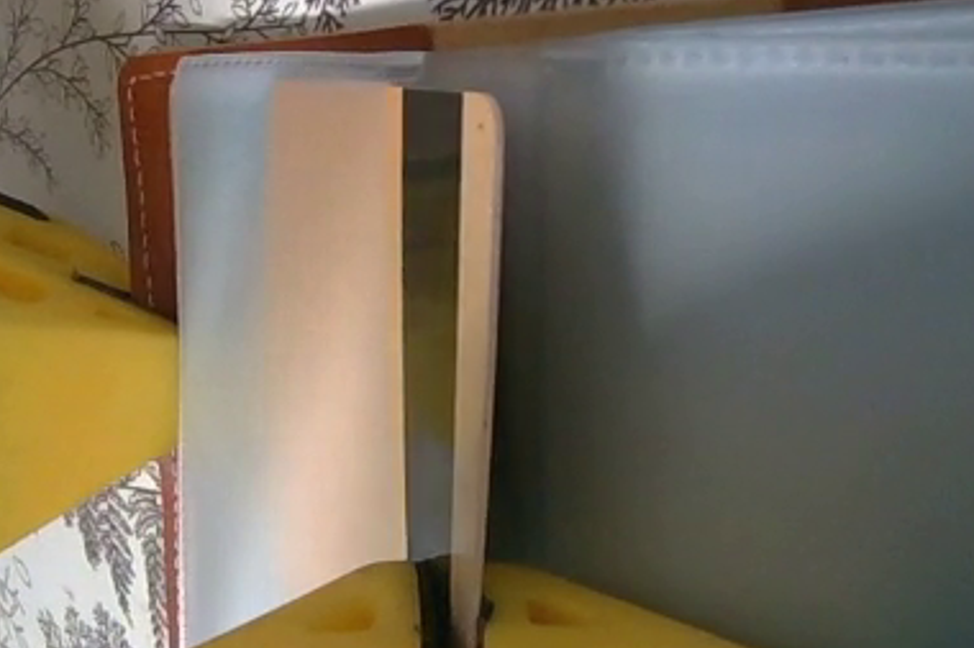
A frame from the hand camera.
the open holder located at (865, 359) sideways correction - right 2.9 cm
